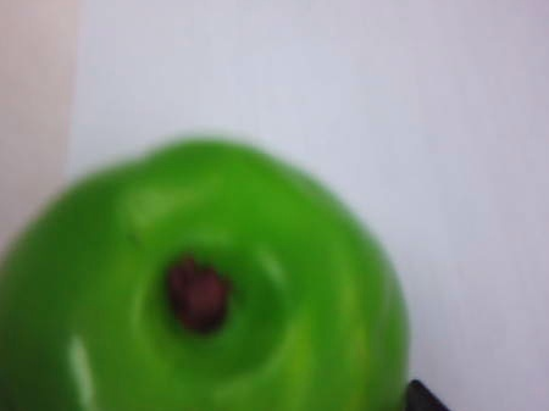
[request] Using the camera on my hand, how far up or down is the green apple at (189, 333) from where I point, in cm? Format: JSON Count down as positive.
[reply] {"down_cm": -2.2}
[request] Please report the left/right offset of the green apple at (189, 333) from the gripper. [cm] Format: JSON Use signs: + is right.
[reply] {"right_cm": 0.2}
